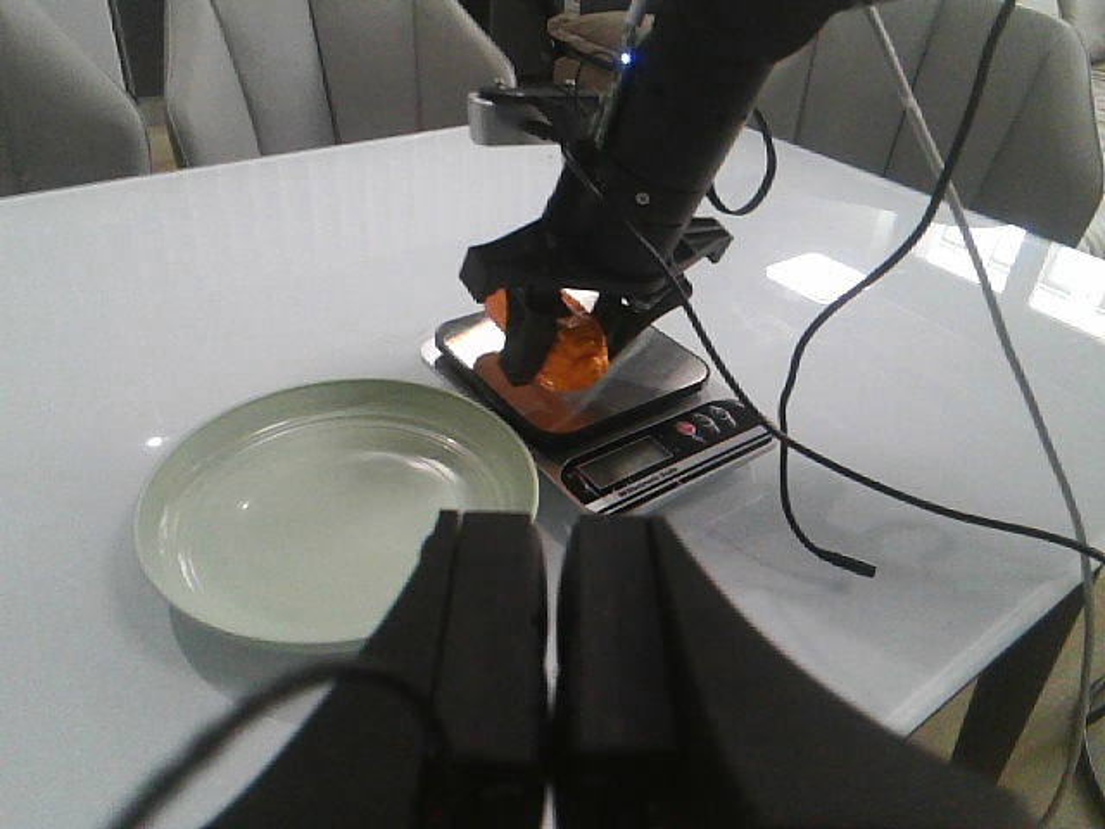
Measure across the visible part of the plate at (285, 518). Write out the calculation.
Physical size ≈ 19.0 cm
Edge pixels: (180, 609), (463, 399)
Apparent size = √((463 - 180)² + (609 - 399)²) = 352 px
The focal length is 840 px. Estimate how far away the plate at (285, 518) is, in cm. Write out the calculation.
Distance = focal length × physical size / apparent size = 840 × 19.0 / 352 = 45.3 cm
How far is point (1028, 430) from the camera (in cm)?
56.8
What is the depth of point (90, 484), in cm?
47.1
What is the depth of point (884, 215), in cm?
86.8
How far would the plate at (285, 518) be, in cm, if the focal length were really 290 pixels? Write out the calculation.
Distance = focal length × physical size / apparent size = 290 × 19.0 / 352 = 15.7 cm
